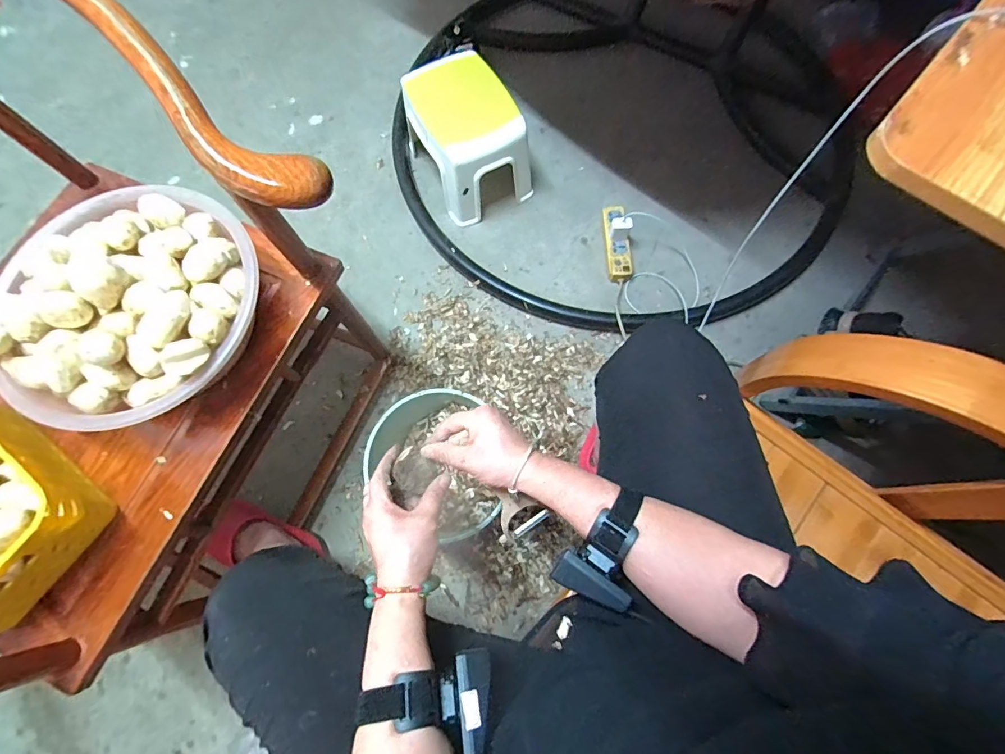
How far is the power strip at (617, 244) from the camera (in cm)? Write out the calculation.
Edges: (616, 206), (619, 282)
Actual size ≈ 18.5 cm
Apparent size = √((619 - 616)² + (282 - 206)²) = 76 px
Focal length ≈ 430 px
Depth = focal length · actual size / apparent size = 430 · 18.5 / 76 = 104.7 cm
